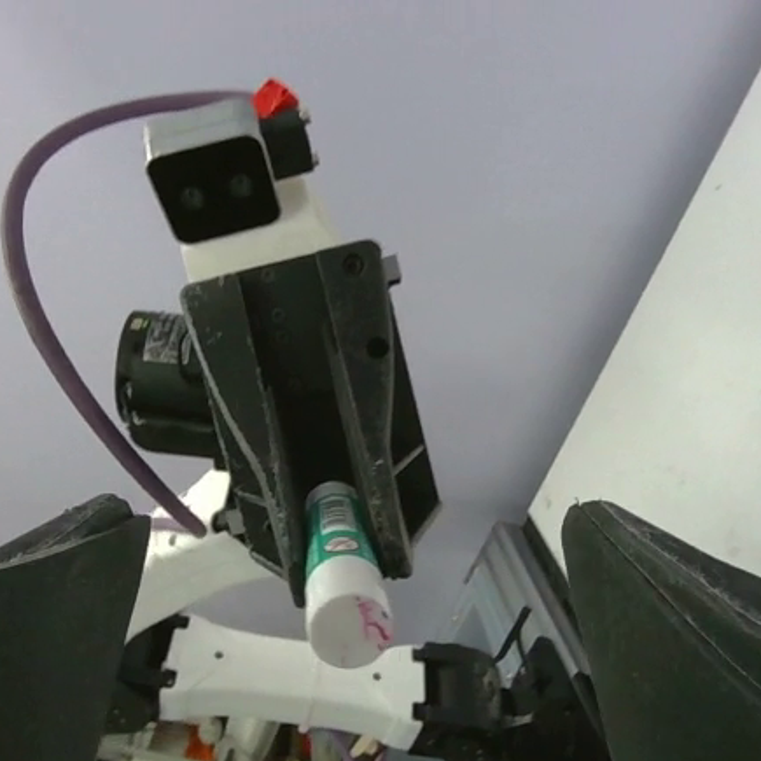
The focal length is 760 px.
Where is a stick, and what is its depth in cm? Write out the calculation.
Pixel: (340, 586)
Opposite edges: (306, 585), (377, 566)
Size in pixels = sqrt((377 - 306)^2 + (585 - 566)^2) = 73 px
True size: about 1.8 cm
Distance from the camera = focal length * true size / size in pixels = 760 * 1.8 / 73 = 18.7 cm
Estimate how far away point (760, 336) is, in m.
0.576
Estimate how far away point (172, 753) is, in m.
3.024
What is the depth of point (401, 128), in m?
0.704
